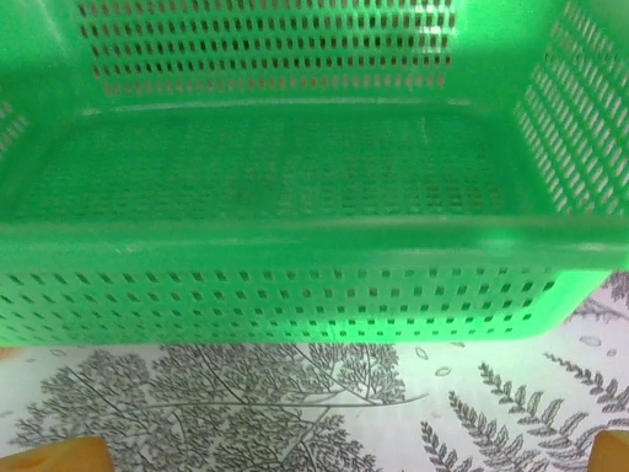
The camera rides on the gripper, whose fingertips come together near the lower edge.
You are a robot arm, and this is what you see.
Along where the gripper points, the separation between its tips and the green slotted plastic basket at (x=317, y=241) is 4.1 centimetres.
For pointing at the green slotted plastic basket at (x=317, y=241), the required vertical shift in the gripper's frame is up.
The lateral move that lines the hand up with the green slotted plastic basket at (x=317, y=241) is 0.8 centimetres left.
